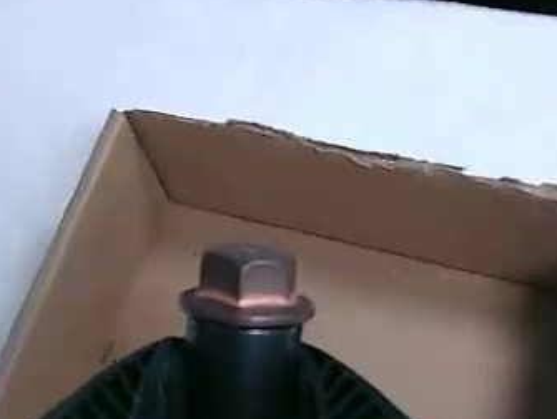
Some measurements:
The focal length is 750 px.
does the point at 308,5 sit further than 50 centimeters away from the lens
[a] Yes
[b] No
[b]
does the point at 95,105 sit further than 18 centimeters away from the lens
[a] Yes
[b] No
[a]
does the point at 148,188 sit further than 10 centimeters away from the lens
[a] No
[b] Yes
[b]
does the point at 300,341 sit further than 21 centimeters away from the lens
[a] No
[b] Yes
[a]
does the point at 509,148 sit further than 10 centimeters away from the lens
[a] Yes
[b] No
[a]
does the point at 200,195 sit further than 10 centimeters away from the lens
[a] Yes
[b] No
[a]
